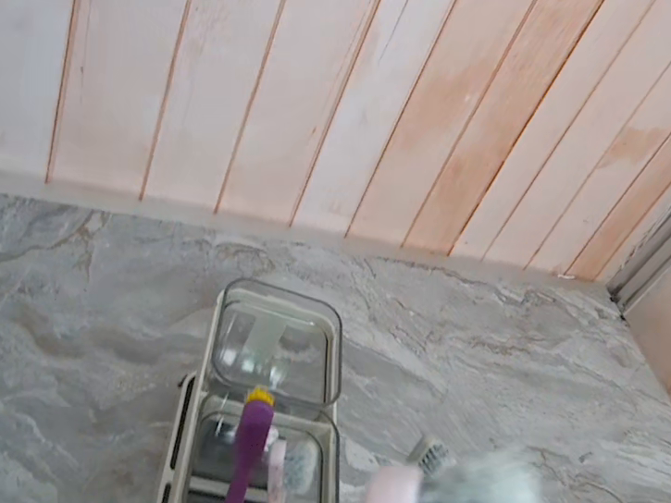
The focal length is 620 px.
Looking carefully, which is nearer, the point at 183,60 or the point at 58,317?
the point at 58,317

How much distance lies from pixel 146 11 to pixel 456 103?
0.907ft

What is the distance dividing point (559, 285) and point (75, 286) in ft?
1.72

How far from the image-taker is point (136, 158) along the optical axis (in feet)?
1.84

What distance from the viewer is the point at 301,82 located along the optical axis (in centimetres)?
54.2

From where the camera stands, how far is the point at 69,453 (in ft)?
1.29

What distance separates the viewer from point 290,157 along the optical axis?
23.15 inches

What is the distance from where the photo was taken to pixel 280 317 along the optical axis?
36.9 centimetres

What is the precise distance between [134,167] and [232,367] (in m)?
0.29

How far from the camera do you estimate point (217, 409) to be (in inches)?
12.65

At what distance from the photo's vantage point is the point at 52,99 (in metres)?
0.52

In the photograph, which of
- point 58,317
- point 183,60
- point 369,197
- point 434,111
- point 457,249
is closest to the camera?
point 58,317

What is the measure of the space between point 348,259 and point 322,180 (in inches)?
2.99

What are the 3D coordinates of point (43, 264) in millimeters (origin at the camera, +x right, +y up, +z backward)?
(-210, -9, -478)

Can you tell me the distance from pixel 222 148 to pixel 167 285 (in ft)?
0.43

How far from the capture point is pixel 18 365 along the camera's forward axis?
1.379 ft

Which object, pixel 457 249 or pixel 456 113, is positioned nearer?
pixel 456 113

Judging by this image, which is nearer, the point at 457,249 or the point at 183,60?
the point at 183,60

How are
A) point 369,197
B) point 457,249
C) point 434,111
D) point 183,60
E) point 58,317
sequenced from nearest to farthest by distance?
point 58,317
point 183,60
point 434,111
point 369,197
point 457,249

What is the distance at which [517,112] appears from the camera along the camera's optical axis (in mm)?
600

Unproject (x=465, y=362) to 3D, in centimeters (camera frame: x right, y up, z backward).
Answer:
(12.3, -9.9, -57.6)

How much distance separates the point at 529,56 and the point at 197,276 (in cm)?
35.0

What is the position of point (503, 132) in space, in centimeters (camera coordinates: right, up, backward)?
(17.1, 11.1, -61.3)
